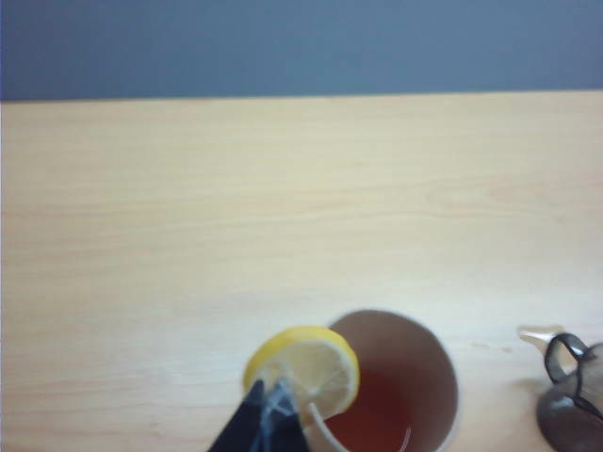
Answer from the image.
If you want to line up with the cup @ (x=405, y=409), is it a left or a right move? right
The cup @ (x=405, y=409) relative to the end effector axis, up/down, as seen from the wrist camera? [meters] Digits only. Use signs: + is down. 0.129
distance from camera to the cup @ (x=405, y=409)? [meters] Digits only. 0.243
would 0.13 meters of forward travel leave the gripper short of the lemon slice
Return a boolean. false
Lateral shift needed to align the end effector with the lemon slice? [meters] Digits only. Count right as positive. 0.009
